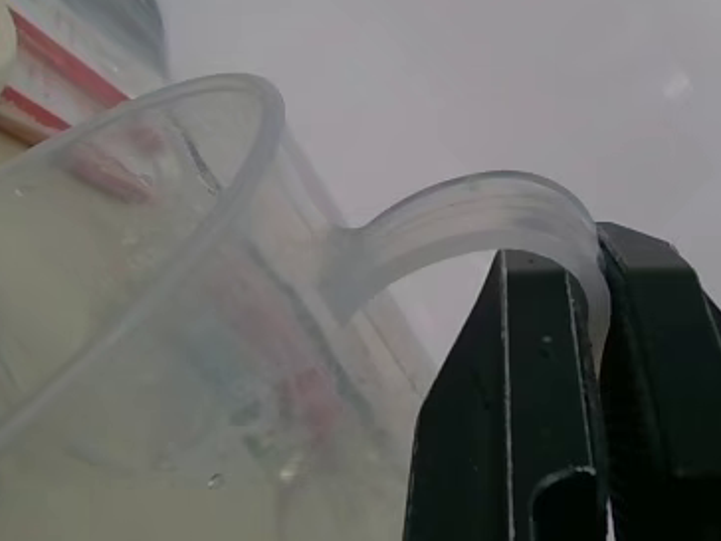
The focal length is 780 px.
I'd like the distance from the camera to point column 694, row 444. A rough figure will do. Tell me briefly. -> Somewhere near 6 cm.
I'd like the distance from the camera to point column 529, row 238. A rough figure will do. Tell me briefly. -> Somewhere near 8 cm.
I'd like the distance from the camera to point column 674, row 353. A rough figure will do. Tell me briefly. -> Somewhere near 7 cm.
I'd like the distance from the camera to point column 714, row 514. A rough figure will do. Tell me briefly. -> Somewhere near 6 cm.
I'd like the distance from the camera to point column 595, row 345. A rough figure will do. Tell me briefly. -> Somewhere near 8 cm.
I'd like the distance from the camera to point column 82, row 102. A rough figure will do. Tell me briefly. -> Somewhere near 43 cm.
